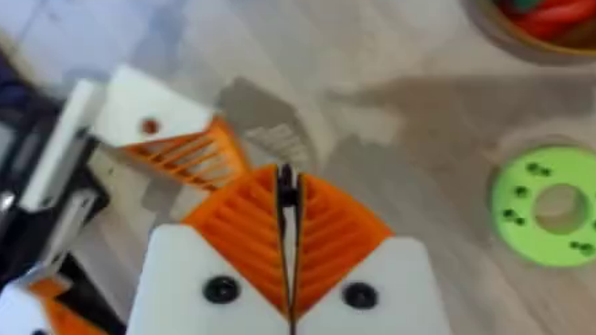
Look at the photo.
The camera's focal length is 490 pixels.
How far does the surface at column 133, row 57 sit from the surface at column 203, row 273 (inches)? Going straight from the surface at column 203, row 273 to the surface at column 133, row 57 covers 12.9 in.
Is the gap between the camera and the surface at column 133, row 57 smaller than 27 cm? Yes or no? no
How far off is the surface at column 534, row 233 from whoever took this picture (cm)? The surface at column 534, row 233 appears at a camera distance of 36.3 cm.
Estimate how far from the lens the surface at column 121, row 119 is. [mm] Seen from the camera, the surface at column 121, row 119 lies at a depth of 240 mm.
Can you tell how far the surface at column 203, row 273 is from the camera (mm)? Measured from the camera, the surface at column 203, row 273 is 143 mm away.
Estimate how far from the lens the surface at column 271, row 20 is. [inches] Relative to the camera, the surface at column 271, row 20 sits at a depth of 15.6 in.
